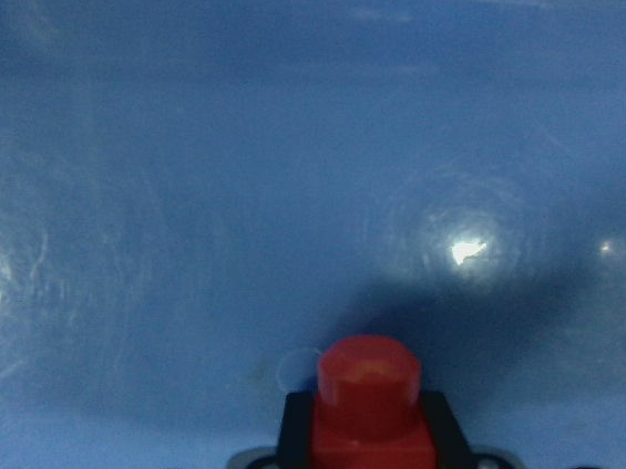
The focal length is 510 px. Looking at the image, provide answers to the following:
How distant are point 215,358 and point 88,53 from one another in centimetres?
9.2

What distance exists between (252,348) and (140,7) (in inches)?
3.91

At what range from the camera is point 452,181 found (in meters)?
0.15

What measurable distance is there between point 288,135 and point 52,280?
78 mm

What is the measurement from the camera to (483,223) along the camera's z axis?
151mm

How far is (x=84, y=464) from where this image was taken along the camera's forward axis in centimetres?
15.6

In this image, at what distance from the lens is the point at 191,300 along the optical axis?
0.15m

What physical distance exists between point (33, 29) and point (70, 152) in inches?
1.27

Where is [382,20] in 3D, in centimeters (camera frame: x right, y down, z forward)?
(1.9, -5.9, 13.9)

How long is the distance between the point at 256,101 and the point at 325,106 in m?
0.02

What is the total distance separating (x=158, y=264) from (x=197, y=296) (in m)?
0.01

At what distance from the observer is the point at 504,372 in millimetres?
159

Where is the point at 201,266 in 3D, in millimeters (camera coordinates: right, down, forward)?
(-32, 9, 148)

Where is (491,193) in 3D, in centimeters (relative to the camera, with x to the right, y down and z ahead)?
(5.3, -1.2, 14.9)

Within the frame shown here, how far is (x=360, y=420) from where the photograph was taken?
127mm

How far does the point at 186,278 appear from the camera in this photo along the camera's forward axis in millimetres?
149

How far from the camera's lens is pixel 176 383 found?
0.505 ft

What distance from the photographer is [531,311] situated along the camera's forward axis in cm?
15.6
